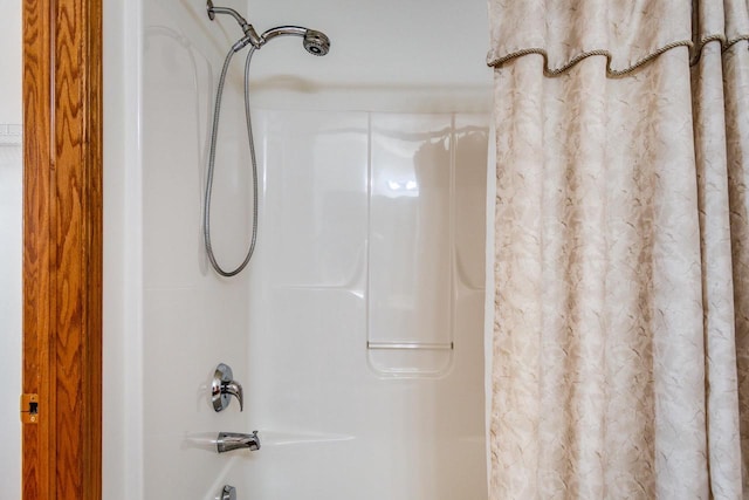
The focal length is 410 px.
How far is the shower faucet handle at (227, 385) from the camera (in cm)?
130.6
